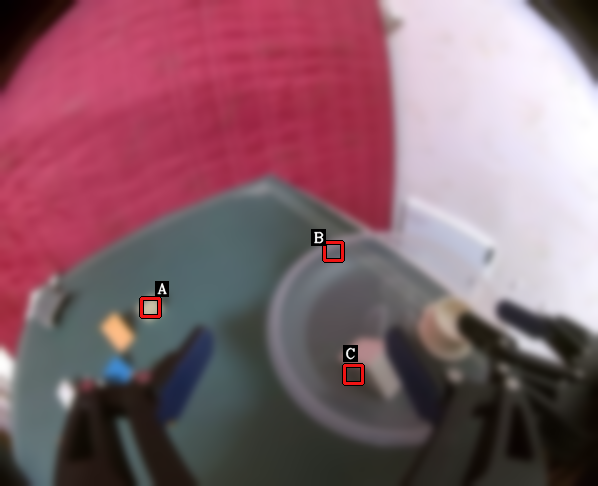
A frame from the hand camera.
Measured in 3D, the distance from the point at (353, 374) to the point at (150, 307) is 0.237 meters.
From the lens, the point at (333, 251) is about 0.257 meters away.
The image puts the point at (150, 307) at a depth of 0.234 meters.
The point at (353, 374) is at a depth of 0.174 meters.
